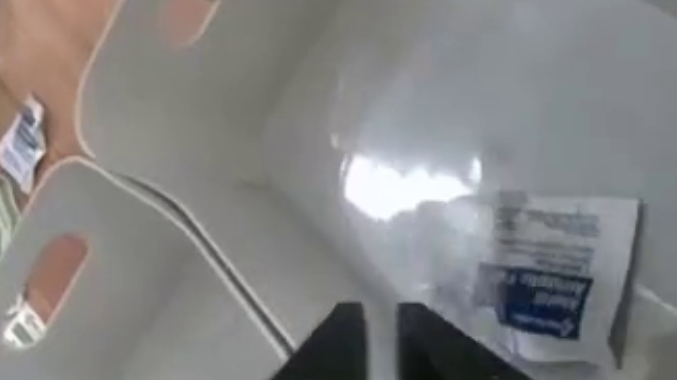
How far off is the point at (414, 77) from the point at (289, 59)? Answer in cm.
5.3 cm
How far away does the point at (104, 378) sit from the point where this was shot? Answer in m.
0.294 m
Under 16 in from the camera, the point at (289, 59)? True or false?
True
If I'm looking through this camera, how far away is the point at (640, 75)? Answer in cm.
19.1 cm
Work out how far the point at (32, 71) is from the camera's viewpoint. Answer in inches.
16.1 in
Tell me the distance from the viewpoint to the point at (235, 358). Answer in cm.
26.4 cm
